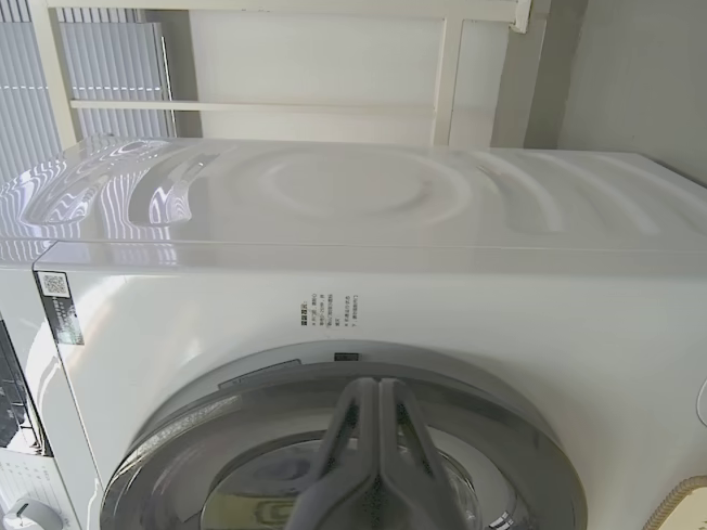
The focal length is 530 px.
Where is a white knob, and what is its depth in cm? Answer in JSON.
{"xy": [31, 521], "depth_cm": 50.8}
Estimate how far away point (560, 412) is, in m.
0.45
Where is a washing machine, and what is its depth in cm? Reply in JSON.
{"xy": [157, 299], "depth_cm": 38.7}
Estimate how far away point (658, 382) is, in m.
0.44
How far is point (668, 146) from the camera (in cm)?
68.7
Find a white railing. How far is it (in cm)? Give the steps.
Position in the image: (451, 7)
Endpoints: (35, 33), (461, 33)
Apparent size = 461 - 35 = 426 px
Real size ≈ 77.8 cm
Distance = focal length × real size / apparent size = 530 × 77.8 / 426 = 96.8 cm
